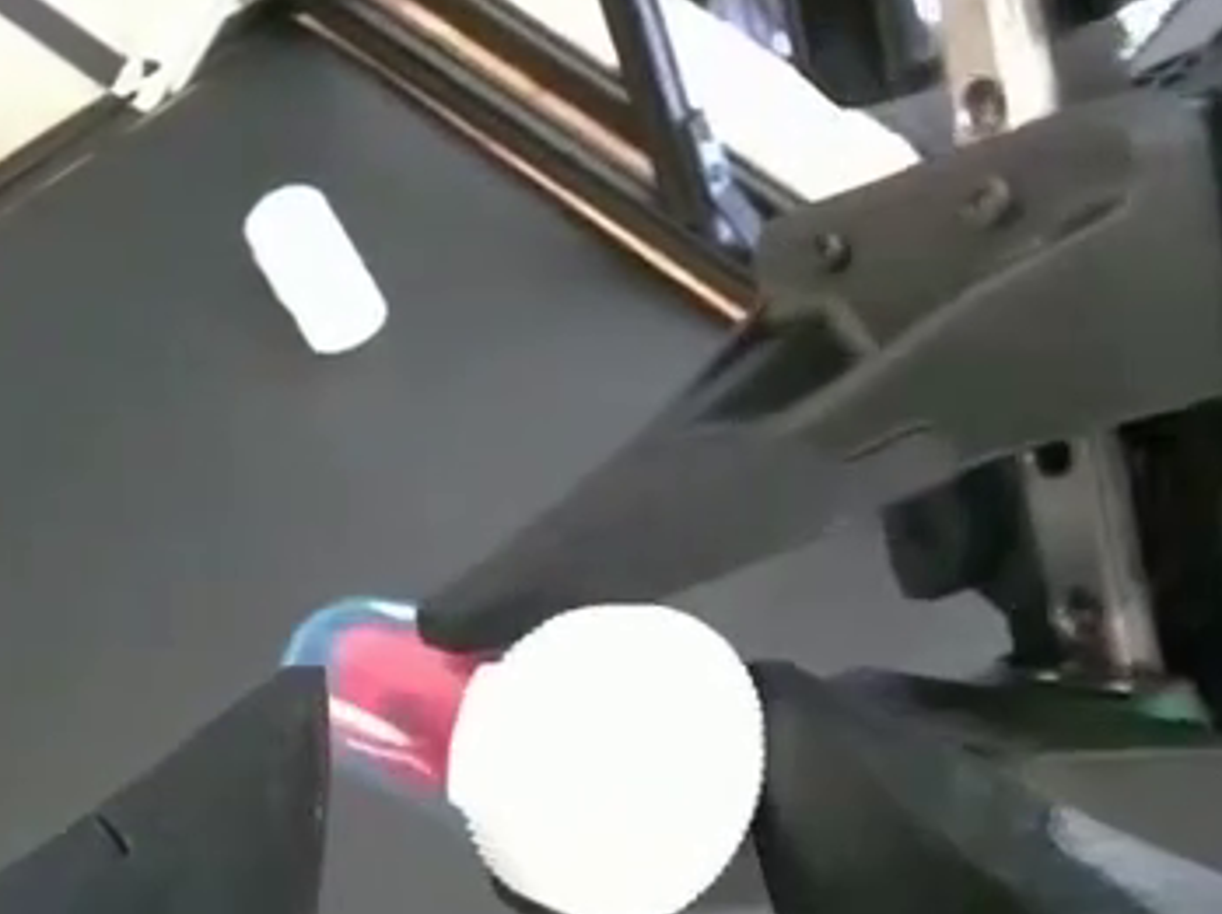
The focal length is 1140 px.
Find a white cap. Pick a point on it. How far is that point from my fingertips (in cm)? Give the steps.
Where the fingertips would meet: pixel (566, 732), depth ~ 10.9 cm
White cap: pixel (611, 716), depth ~ 9.4 cm
Ahead = object depth - fingertip depth = 9.4 - 10.9 = -1.5 cm
Right of the fingertips ~ 0.2 cm
Down from the fingertips ~ -0.4 cm
Straight-line distance = sqrt(ahead**2 + right**2 + down**2) = sqrt((-1.5)**2 + 0.2**2 + (-0.4)**2) = 1.6 cm
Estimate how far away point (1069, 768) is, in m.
0.112
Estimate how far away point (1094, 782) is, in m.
0.111
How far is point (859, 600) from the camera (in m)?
0.464
